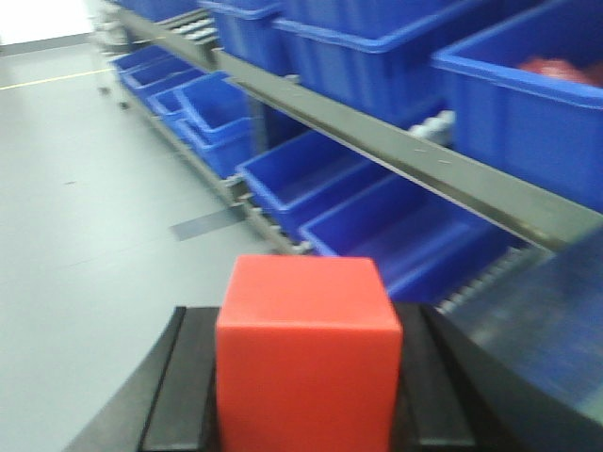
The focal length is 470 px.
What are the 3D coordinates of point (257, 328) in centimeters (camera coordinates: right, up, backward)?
(-0.8, -2.0, -7.9)

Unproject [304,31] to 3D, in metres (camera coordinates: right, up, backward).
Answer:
(0.003, 0.360, -0.945)

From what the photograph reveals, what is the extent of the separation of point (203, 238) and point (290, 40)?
108.1cm

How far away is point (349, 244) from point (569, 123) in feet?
2.95

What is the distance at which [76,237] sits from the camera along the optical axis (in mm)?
1971

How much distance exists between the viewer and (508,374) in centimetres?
8.4

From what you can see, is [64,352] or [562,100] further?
[64,352]

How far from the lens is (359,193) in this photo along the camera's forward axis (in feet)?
4.55

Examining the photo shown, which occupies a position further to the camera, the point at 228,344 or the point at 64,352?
the point at 64,352

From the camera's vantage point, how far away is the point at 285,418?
0.08m

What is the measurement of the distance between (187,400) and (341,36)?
2.775 feet

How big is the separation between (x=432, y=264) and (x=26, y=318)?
1368 mm

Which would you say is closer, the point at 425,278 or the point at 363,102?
the point at 363,102

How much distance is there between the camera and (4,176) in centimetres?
236.2

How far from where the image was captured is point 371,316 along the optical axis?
0.08 metres

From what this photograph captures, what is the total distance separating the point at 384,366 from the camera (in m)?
0.08

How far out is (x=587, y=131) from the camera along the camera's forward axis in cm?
53.0
